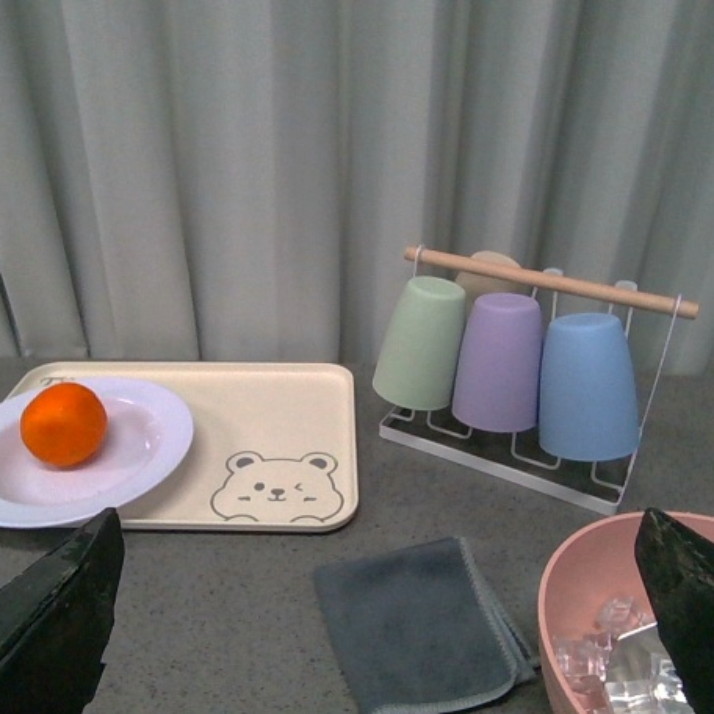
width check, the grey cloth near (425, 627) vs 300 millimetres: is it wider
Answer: no
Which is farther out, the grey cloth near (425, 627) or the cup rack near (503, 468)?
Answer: the cup rack
